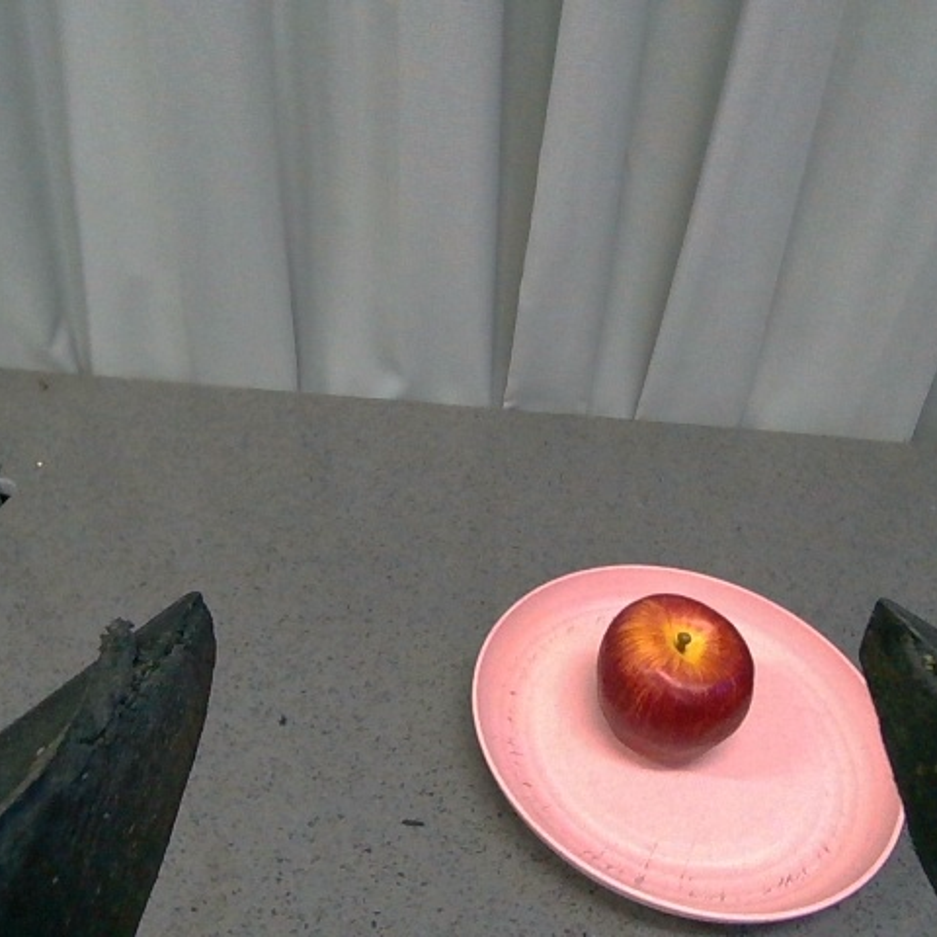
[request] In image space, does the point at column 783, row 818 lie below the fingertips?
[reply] Yes.
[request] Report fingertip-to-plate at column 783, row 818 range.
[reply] 36 centimetres.
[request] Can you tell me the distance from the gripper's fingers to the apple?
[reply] 30 centimetres.
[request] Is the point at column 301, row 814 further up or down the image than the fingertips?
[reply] Down.
